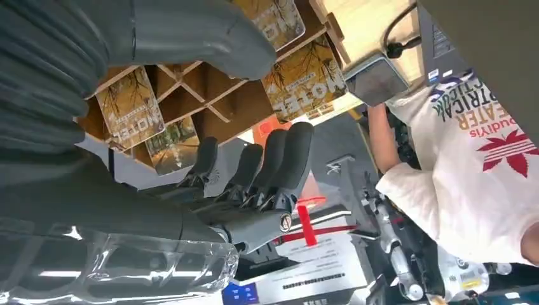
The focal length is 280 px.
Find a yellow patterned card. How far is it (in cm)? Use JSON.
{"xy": [304, 84], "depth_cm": 19.6}
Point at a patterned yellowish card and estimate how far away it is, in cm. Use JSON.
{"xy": [128, 101], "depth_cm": 21.3}
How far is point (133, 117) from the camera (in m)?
0.212
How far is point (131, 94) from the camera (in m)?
0.211
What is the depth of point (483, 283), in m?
1.517
